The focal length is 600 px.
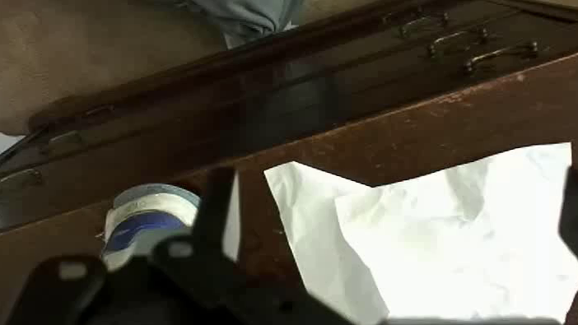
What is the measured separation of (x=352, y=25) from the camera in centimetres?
108.2

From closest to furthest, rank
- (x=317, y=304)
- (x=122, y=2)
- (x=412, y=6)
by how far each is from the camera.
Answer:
(x=317, y=304) < (x=412, y=6) < (x=122, y=2)

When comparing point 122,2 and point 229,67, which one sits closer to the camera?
point 229,67

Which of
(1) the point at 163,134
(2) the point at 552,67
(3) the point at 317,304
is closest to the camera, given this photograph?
(3) the point at 317,304

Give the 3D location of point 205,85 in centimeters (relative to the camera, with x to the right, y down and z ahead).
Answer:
(-14.4, -13.2, 103.2)

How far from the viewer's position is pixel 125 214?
47.2 cm

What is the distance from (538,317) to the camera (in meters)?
0.538

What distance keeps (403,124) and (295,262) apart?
0.154 m

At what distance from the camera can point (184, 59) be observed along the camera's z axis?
4.136ft

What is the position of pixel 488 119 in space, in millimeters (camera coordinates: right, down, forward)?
(160, -35, 484)

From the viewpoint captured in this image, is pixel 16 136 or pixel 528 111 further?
pixel 16 136

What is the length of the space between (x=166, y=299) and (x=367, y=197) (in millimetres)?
401

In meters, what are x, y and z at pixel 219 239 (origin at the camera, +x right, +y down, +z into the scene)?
(-0.014, 0.016, 0.125)

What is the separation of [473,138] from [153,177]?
0.882ft

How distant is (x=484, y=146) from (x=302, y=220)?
0.162 m

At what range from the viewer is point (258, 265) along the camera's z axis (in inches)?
21.10

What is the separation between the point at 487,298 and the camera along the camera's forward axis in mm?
526

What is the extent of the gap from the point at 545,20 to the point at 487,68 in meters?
0.131

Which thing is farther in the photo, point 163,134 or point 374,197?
point 163,134

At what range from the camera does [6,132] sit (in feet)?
4.328

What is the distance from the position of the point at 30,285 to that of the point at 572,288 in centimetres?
52.3

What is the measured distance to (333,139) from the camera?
492 millimetres

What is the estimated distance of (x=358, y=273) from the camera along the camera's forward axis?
20.66 inches
